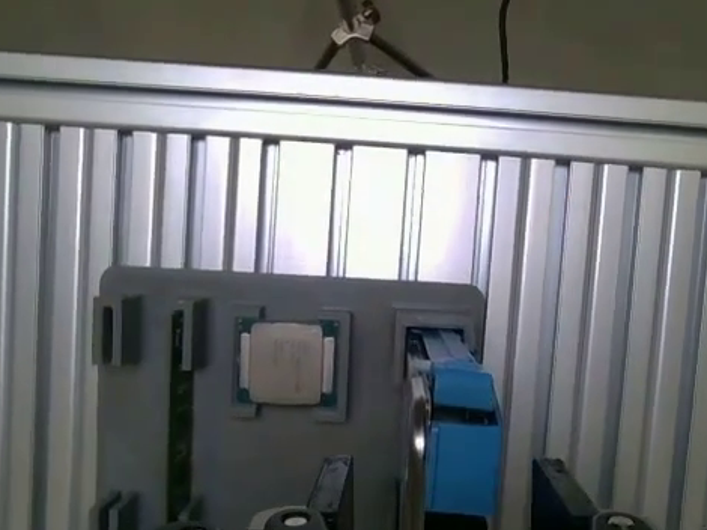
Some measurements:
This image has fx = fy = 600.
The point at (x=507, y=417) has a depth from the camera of 31.9 centimetres.
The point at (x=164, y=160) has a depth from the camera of 33.2 centimetres.
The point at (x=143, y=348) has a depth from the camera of 32.0 centimetres.
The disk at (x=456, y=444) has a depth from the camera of 16.6 centimetres.
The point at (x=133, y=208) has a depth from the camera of 33.1 centimetres.
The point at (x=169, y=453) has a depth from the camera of 29.9 centimetres.
